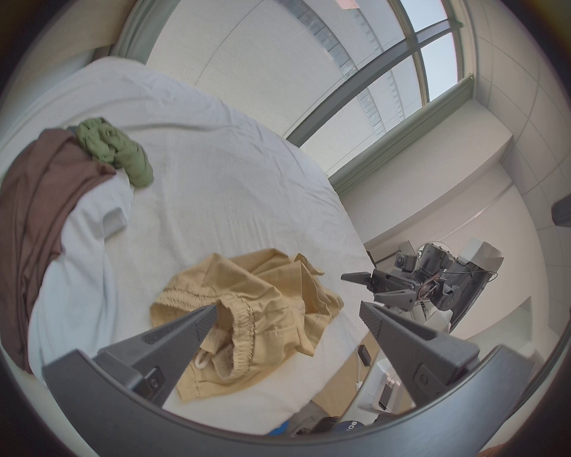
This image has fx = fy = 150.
From where this photo was taken, how far away is the point at (392, 125)? Tell me briefly. -> Close to 137.0 centimeters.
Find the depth of the point at (277, 154). Tell me briefly. -> It's about 83.7 centimeters away.
Quick one: depth of the point at (315, 303)? Tell me briefly. -> The depth is 31.5 centimeters.
Find the distance between the point at (315, 303) and the point at (302, 260). Tell me briefly. -> It comes to 15.3 centimeters.
Relative to the camera, is the point at (302, 260) farther off than the point at (318, 191)? Yes or no? -> No
Could you estimate how far the point at (336, 270) is from the camera? Tell me briefly. -> About 59.6 centimeters from the camera.
What's the camera's distance to the point at (409, 233)? Tell me briefly. -> Maybe 200.3 centimeters.
How far apart, point to point, are the point at (392, 125) and the point at (336, 270)? Tell me briefly. -> It comes to 189.0 centimeters.
